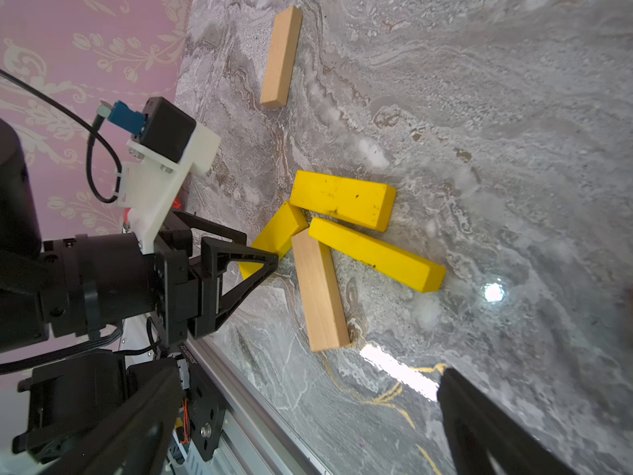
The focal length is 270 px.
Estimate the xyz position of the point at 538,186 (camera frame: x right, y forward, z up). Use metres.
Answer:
(0.114, 0.142, 0.024)

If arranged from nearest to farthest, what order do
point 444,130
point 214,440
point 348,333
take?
point 444,130 < point 348,333 < point 214,440

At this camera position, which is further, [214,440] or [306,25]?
[214,440]

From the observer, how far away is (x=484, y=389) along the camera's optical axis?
15.0 centimetres

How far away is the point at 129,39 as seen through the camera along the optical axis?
476 millimetres

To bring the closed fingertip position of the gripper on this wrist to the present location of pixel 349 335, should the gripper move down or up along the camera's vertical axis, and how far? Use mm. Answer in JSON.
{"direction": "down", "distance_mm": 20}

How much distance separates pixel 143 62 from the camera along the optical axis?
49.9cm

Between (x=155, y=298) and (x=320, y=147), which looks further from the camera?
(x=320, y=147)

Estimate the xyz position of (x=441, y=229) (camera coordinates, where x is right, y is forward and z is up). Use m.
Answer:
(0.078, 0.170, 0.005)

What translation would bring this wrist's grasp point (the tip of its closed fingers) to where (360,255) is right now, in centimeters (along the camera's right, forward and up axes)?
(3.1, 7.5, 3.8)

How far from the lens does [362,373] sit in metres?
0.20

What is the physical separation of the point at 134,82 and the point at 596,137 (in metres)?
0.65

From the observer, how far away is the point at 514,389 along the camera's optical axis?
0.14m

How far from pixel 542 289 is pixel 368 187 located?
0.11 m

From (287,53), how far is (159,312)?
0.25 metres

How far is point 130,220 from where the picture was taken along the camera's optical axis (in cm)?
18.8

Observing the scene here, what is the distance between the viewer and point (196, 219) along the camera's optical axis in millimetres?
236

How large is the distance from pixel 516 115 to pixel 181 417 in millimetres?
444

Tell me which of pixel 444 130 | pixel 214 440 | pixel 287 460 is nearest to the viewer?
pixel 444 130

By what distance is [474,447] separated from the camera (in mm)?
84

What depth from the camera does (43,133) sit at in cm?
42.1

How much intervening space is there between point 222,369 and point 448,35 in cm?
36.1

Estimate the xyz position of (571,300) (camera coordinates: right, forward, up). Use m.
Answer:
(0.119, 0.131, -0.028)

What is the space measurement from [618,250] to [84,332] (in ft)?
0.94

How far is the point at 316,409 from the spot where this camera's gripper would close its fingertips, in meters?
0.15

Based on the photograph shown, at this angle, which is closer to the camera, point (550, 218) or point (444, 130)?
point (550, 218)

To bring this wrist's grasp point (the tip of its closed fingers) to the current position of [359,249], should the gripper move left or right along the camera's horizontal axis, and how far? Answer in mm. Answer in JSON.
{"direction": "right", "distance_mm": 31}
